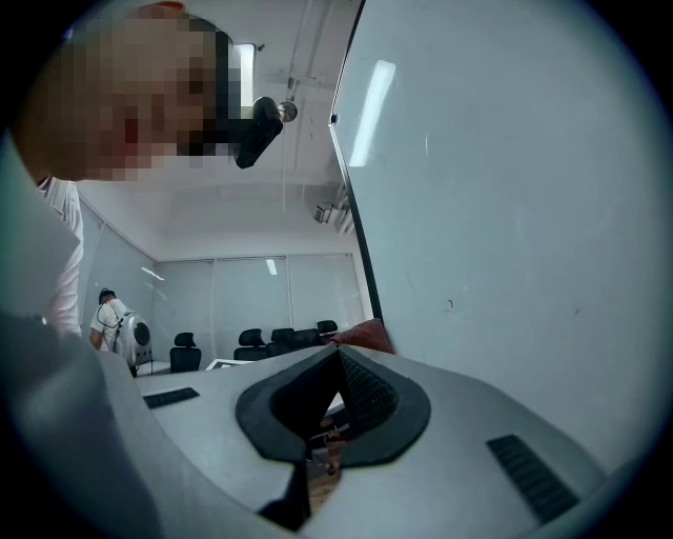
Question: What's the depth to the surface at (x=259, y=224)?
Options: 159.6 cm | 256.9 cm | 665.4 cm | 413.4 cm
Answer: 256.9 cm

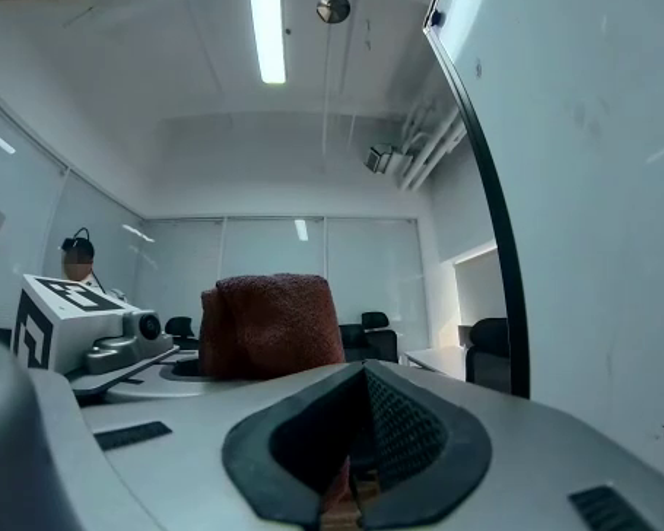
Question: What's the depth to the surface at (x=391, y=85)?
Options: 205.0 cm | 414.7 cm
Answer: 205.0 cm

